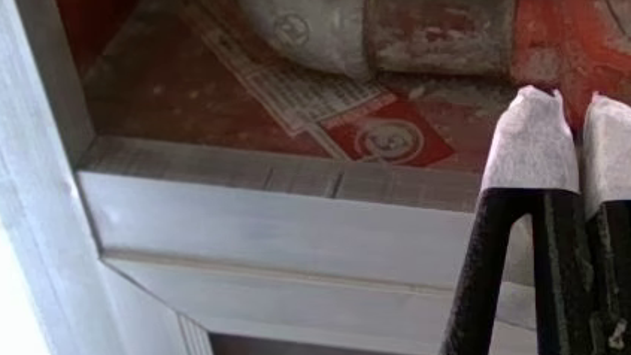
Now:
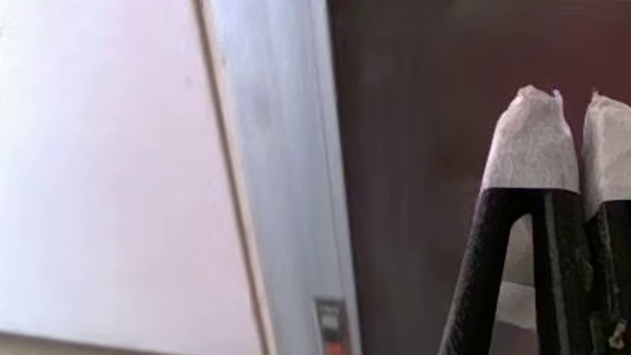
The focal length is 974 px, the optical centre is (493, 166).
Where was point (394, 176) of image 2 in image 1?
out of view
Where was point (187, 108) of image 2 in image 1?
hidden
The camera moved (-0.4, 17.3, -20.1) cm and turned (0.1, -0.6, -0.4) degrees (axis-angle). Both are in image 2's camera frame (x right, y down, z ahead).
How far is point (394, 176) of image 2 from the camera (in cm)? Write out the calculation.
Match in image 1: out of view, so can't triangulate
Depth ≈ 66.5 cm
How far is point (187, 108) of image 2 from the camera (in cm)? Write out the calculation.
Match in image 1: hidden, so can't triangulate
Depth ≈ 93.9 cm
